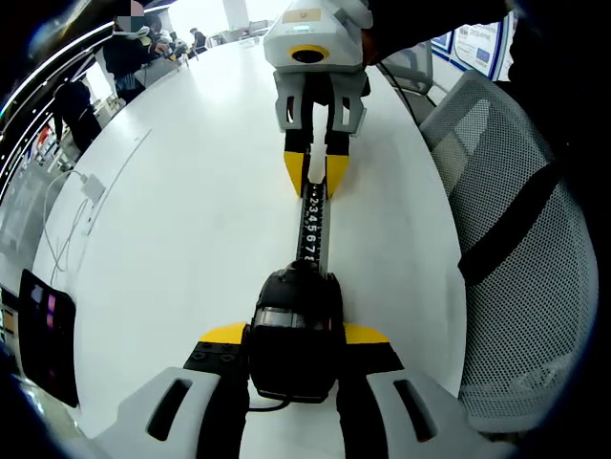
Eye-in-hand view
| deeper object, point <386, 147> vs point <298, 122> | Point <386, 147>. |
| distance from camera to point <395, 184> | 219 millimetres. |
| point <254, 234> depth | 199 millimetres. |
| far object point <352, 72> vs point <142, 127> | Point <142, 127>. |
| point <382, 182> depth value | 221 millimetres. |
